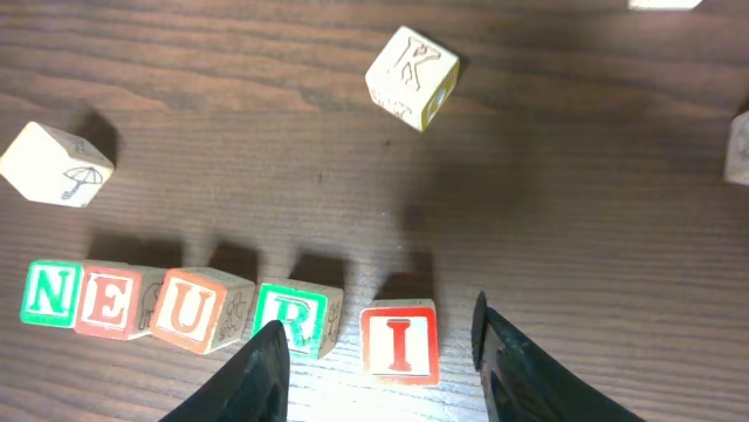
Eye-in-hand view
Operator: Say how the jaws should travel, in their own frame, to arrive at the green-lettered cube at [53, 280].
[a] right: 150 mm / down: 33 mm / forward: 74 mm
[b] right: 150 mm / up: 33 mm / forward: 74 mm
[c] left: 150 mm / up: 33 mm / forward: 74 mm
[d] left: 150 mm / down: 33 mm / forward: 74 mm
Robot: d
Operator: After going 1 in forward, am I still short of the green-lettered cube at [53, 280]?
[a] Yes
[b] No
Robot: a
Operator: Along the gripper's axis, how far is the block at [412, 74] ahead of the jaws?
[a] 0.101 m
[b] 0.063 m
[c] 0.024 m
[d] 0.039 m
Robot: a
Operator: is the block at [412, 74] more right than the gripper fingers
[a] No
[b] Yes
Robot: b
